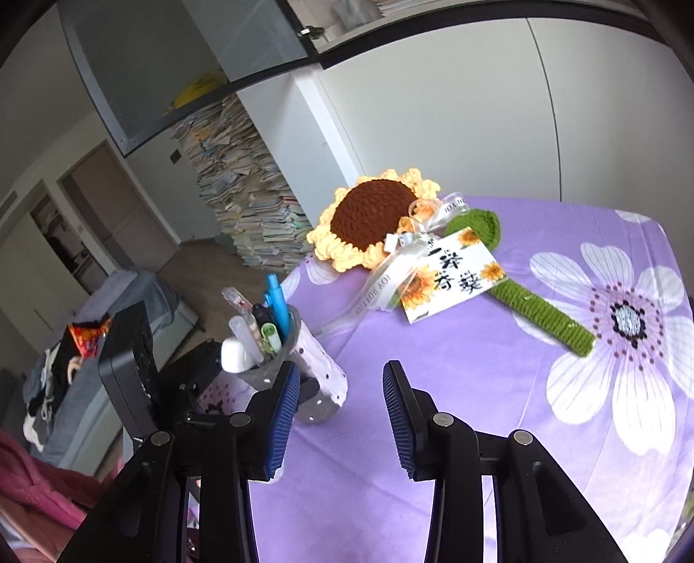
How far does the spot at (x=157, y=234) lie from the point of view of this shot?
3135 millimeters.
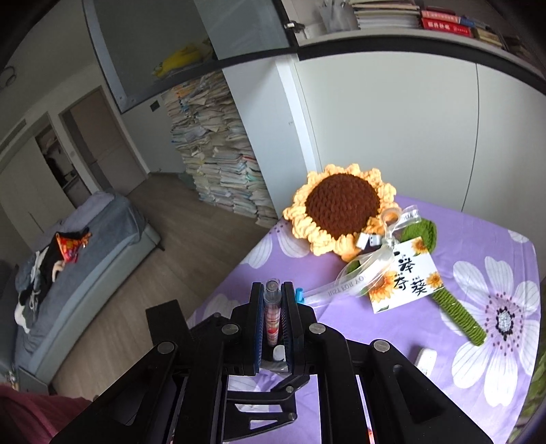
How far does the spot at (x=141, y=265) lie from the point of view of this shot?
1367 millimeters.
